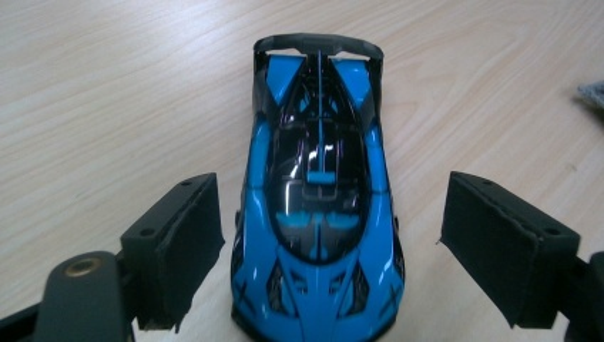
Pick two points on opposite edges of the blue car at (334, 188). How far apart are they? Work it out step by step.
Real size ≈ 6.2 cm
Opposite edges: (244, 188), (389, 188)
Size in pixels = 389 − 244 = 145 px
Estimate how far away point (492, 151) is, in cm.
17.9
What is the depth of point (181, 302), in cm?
7.0
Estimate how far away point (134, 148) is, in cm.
16.4
